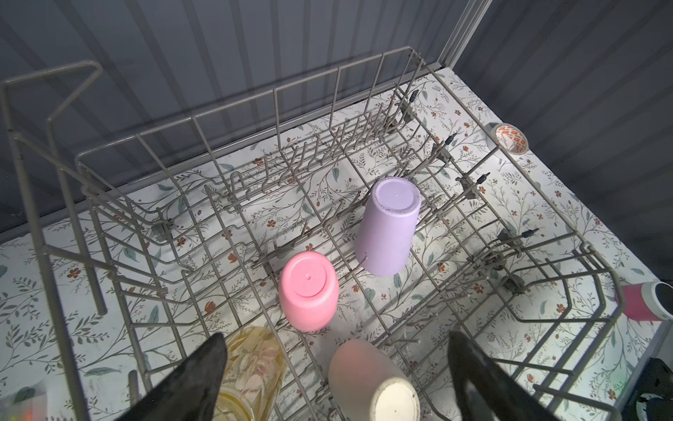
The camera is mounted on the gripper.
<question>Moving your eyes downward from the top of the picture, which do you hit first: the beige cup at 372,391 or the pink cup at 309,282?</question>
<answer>the pink cup</answer>
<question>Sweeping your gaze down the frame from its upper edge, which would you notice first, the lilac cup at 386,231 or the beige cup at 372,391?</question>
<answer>the lilac cup</answer>
